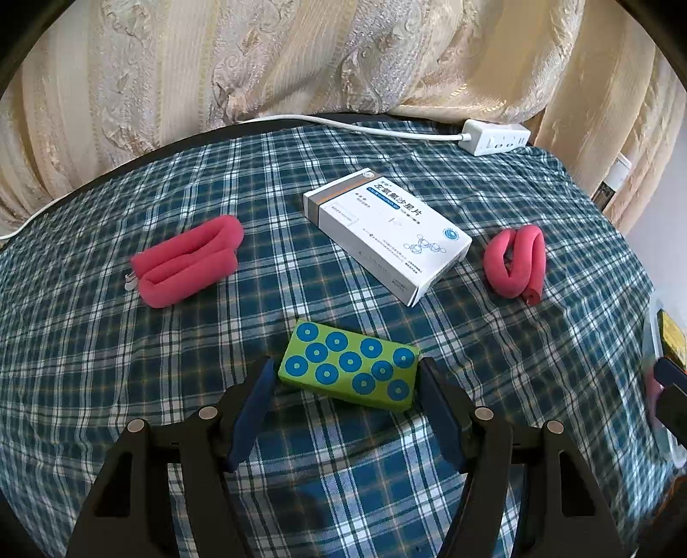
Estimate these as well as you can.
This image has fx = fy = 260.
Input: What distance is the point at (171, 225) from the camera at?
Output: 175 mm
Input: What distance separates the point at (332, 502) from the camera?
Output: 88 mm
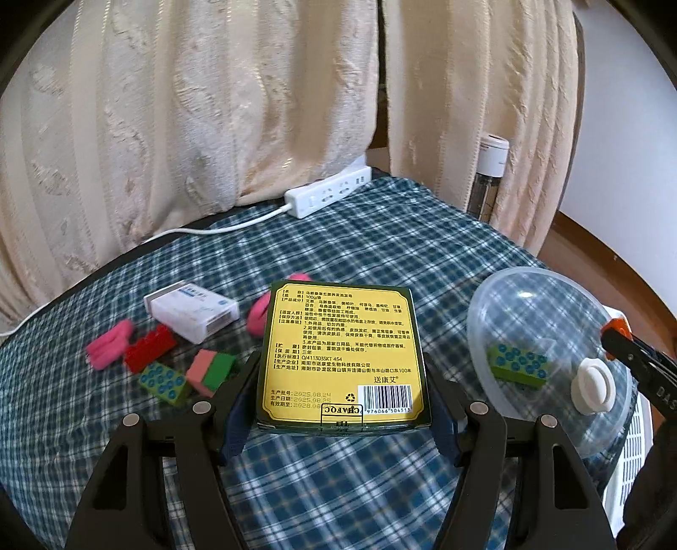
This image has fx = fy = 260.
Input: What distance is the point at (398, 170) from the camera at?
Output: 558 mm
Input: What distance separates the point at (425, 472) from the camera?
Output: 147 mm
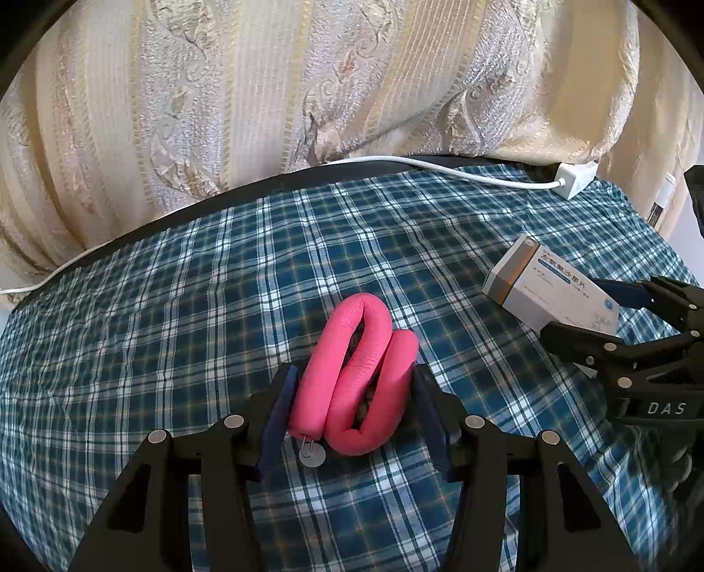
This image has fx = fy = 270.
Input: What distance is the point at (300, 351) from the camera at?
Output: 143 mm
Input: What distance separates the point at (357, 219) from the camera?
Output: 221 mm
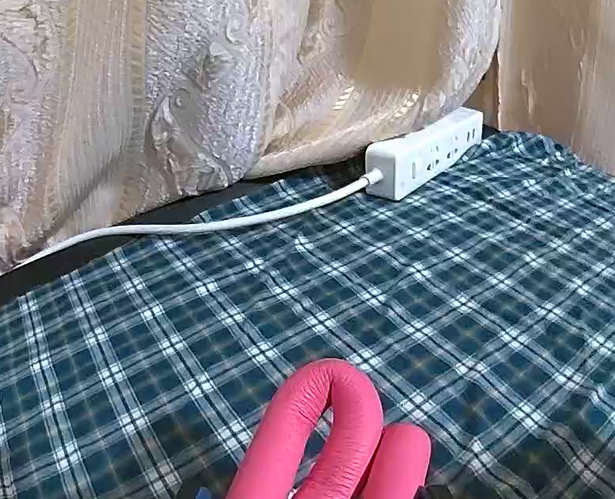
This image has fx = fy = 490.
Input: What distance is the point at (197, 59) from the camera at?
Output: 313 mm
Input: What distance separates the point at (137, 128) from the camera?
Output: 338 mm
